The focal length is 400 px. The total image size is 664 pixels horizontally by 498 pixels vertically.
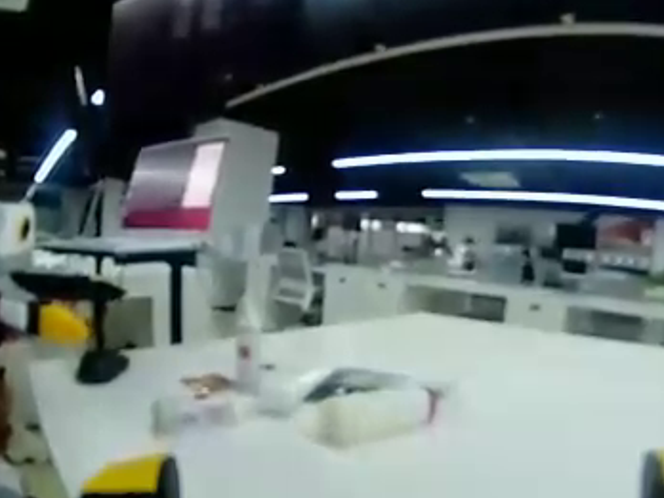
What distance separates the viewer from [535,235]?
476.7cm

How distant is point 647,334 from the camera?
2393mm

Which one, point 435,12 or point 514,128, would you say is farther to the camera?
point 514,128

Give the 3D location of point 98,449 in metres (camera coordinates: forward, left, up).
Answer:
(0.293, 0.229, -0.174)

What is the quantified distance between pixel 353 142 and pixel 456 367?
192.07 inches

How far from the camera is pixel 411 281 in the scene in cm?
298.4

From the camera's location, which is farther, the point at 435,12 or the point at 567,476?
the point at 435,12

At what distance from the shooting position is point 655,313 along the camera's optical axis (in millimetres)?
1908

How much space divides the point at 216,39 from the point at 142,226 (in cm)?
46.6

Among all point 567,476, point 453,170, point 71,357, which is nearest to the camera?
point 567,476

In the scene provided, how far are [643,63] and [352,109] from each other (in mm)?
3315

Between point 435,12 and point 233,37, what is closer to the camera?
point 233,37

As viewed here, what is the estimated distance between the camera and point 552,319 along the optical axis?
2.21 metres

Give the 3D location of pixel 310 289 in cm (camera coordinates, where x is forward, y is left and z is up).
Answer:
(366.0, 20.5, -36.3)

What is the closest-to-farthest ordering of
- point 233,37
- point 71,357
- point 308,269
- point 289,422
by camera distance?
point 289,422
point 71,357
point 233,37
point 308,269

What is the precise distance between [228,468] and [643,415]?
0.52 metres

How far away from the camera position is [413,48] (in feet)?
9.86

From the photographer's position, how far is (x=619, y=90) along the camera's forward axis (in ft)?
8.76

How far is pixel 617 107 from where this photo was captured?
2940 mm

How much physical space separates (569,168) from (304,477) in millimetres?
5328

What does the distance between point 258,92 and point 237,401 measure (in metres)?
4.41

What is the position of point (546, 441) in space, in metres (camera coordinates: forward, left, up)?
(0.351, -0.227, -0.210)

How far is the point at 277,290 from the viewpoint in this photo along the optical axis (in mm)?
3892
